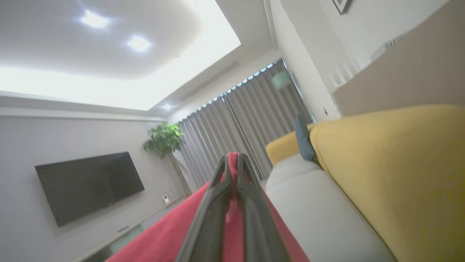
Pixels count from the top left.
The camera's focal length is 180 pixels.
the wall television, width
I need it in centimetres.
Answer:
72 cm
length the wall television please
I need it in centimetres.
Answer:
121 cm
Tell me which of the teal pillow and the wall television sits nearer to the lens.
Answer:
The teal pillow
